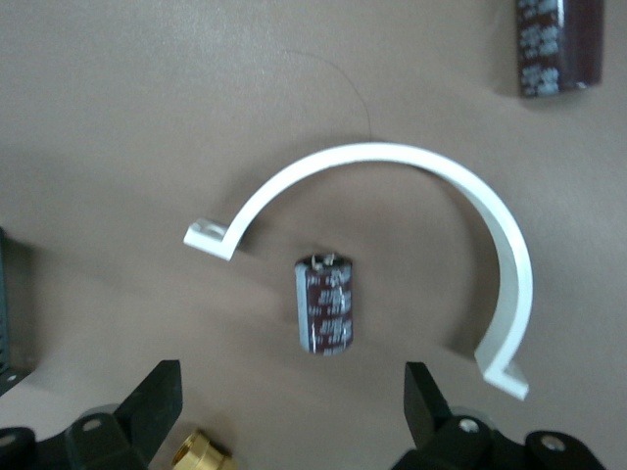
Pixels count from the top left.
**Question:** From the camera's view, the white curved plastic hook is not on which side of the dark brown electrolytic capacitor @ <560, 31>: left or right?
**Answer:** Right.

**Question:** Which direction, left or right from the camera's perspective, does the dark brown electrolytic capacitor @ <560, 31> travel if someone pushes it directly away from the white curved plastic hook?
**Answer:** Right.

